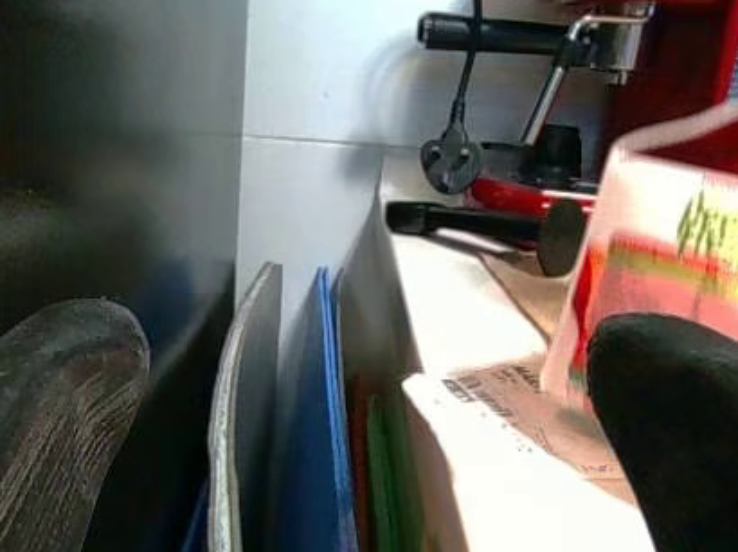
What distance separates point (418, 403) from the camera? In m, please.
0.253
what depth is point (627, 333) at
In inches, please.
3.8
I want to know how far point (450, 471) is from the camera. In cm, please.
21.3
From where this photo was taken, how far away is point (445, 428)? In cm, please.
23.6
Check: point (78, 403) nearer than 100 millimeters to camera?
Yes
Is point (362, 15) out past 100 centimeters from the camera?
No
